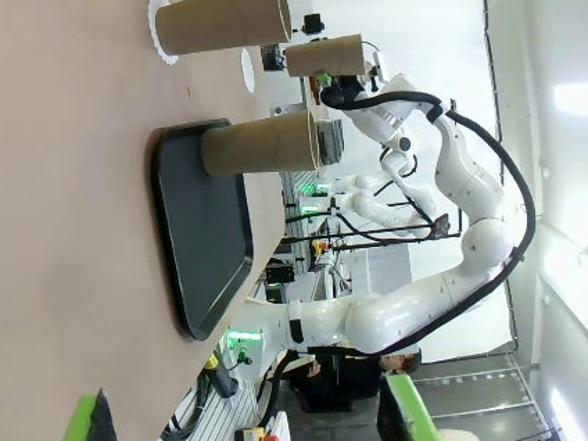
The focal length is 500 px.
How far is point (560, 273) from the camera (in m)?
3.265
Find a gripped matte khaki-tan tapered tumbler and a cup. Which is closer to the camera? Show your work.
Gripped matte khaki-tan tapered tumbler: at (247, 14), depth ≈ 54.5 cm
Cup: at (333, 56), depth ≈ 96.7 cm
Depths: 54.5 < 96.7
Closer to the camera: gripped matte khaki-tan tapered tumbler
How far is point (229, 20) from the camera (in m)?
0.554
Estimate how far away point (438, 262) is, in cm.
371.1
